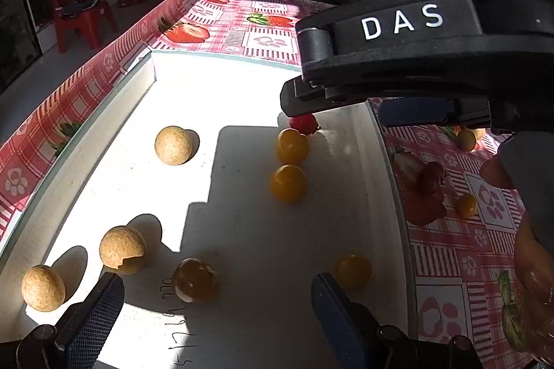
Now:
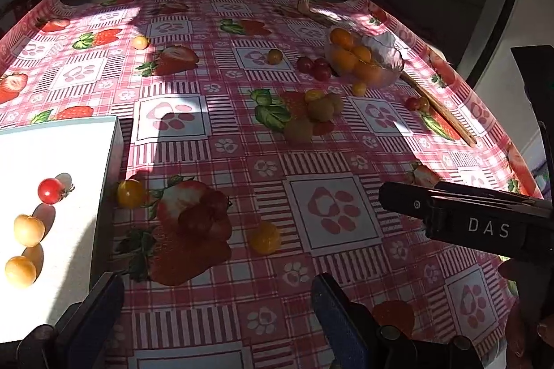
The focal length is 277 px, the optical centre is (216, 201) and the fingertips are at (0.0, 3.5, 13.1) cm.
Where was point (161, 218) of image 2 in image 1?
[399, 174]
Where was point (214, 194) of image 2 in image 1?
[436, 164]
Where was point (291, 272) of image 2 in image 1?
[478, 235]
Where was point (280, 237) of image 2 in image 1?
[474, 207]
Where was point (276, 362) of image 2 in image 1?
[478, 298]
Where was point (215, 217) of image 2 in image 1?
[439, 181]
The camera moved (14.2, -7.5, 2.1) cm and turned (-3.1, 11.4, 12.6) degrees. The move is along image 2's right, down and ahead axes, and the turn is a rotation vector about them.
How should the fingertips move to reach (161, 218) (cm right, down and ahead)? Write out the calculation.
Same point in image 1: (399, 174)
Lens distortion: too large to triangulate
Depth by eye ≈ 19.8 cm
Right of the camera = (x - centre x) × depth / focal length = (161 - 216) × 19.8 / 277 = -3.9 cm
Down from the camera = (y - centre y) × depth / focal length = (218 - 201) × 19.8 / 277 = 1.2 cm
Offset = (right, down, depth) - fingertips = (-3.9, 1.2, 19.8) - (0.0, 3.5, 13.1) = (-3.9, -2.3, 6.7) cm
Would the fingertips close on that exact spot? no
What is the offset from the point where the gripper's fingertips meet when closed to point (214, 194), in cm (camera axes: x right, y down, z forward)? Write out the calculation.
Same point in image 1: (436, 164)
Lens distortion: too large to triangulate
Depth by eye ≈ 19.4 cm
Right of the camera = (x - centre x) × depth / focal length = (214 - 216) × 19.4 / 277 = -0.1 cm
Down from the camera = (y - centre y) × depth / focal length = (194 - 201) × 19.4 / 277 = -0.5 cm
Offset = (right, down, depth) - fingertips = (-0.1, -0.5, 19.4) - (0.0, 3.5, 13.1) = (-0.1, -4.0, 6.3) cm
Would the fingertips close on that exact spot? no
